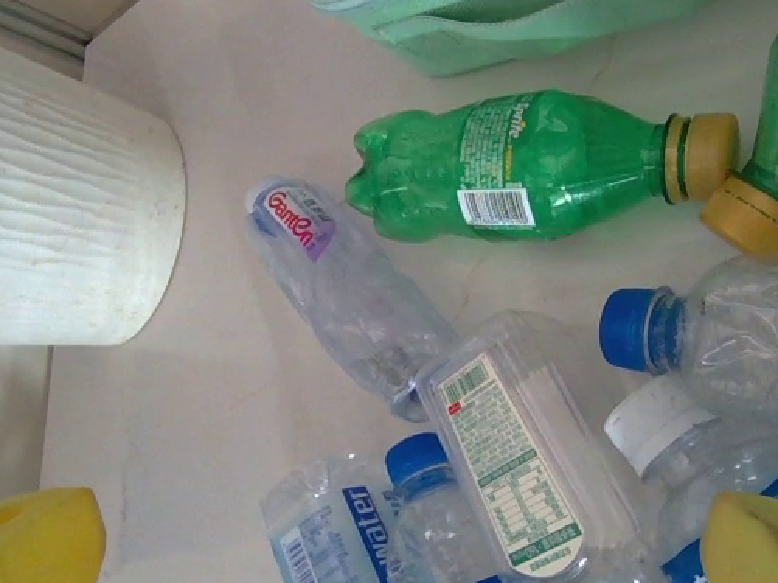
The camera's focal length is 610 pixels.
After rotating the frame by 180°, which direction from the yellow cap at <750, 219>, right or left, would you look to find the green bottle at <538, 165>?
right
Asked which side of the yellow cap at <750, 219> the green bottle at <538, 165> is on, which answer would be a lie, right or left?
right
